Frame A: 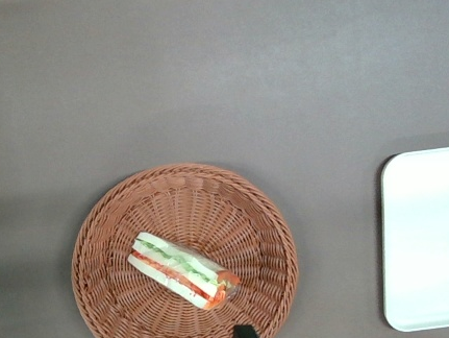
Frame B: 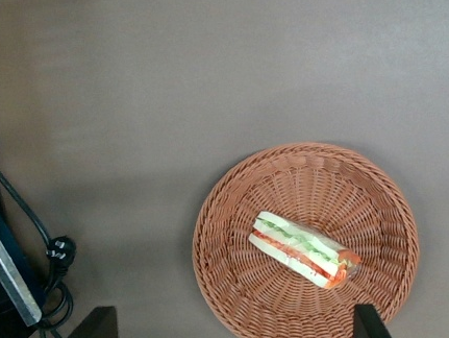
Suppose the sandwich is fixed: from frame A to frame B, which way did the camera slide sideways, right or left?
left
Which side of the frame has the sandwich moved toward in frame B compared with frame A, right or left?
right
